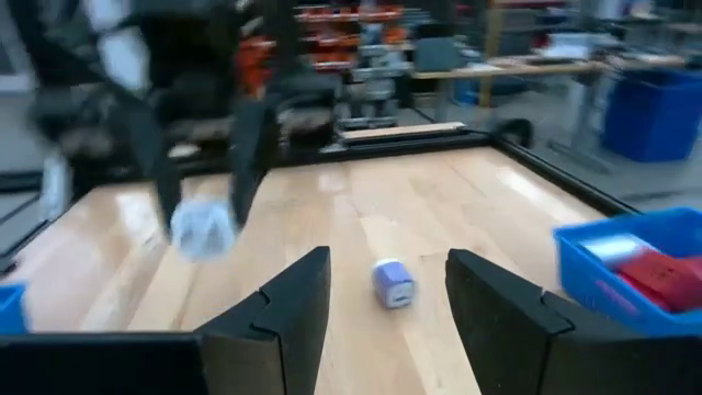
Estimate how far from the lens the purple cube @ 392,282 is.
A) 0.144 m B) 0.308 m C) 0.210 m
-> B)
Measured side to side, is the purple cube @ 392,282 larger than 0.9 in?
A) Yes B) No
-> A)
